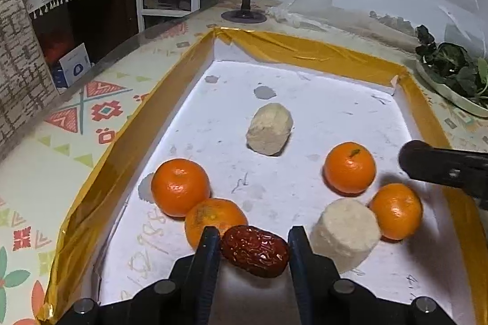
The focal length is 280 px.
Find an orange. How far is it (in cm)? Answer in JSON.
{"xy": [181, 183], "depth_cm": 14.7}
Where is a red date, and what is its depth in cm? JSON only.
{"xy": [258, 252], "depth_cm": 11.0}
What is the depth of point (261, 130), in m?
0.19
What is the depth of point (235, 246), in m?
0.11
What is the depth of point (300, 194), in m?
0.18
